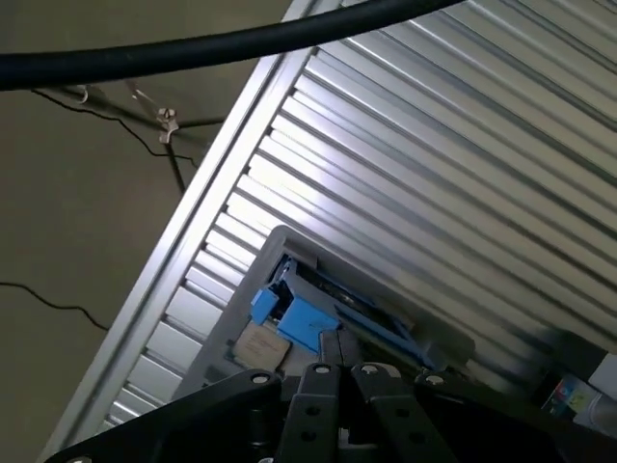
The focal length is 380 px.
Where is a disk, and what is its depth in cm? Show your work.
Position in the image: (307, 319)
Endpoints: (297, 344), (318, 309)
Apparent size = sqrt((318 - 297)^2 + (344 - 309)^2) = 41 px
Real size ≈ 2.0 cm
Depth = focal length * real size / apparent size = 380 * 2.0 / 41 = 18.5 cm
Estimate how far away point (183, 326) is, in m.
0.363
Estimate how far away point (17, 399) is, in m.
1.324
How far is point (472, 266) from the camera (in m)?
0.349
